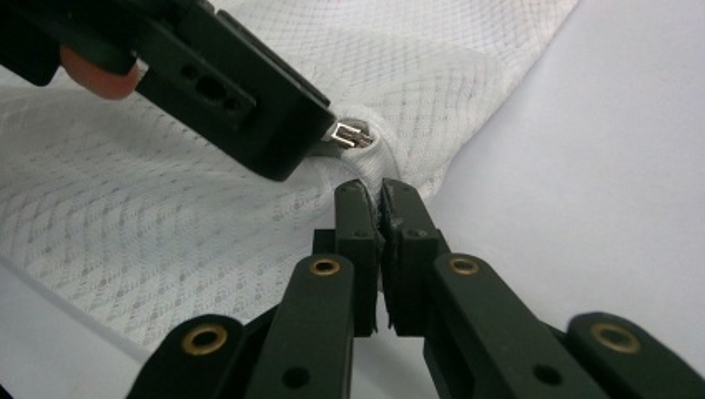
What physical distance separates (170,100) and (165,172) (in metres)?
0.069

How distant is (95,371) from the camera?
0.112 meters

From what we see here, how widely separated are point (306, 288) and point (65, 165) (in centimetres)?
14.1

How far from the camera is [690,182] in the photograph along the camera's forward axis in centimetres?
15.9

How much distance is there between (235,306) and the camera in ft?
0.355

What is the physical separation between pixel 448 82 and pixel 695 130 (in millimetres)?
124

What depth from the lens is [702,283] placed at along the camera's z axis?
13.2 centimetres

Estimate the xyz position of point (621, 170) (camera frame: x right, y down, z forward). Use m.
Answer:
(0.121, -0.013, 0.161)

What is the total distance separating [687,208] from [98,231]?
0.749ft

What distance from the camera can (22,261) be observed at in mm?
131

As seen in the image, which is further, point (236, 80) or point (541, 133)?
point (541, 133)

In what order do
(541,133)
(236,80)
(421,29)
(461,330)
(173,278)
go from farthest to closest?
(421,29) → (541,133) → (173,278) → (236,80) → (461,330)

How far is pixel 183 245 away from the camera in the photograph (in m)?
0.118

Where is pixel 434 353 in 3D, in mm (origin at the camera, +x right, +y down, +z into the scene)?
(16, 30, 71)

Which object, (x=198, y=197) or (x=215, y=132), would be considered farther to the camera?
(x=198, y=197)

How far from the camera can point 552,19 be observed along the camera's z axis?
228mm

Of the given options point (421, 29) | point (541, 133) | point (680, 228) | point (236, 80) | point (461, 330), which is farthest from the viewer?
point (421, 29)

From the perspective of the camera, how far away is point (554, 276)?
0.132m

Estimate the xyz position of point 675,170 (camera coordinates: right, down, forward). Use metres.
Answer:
(0.146, -0.013, 0.162)

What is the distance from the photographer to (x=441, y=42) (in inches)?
8.24

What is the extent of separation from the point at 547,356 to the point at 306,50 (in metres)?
0.194

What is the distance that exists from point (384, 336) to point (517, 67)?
163 mm
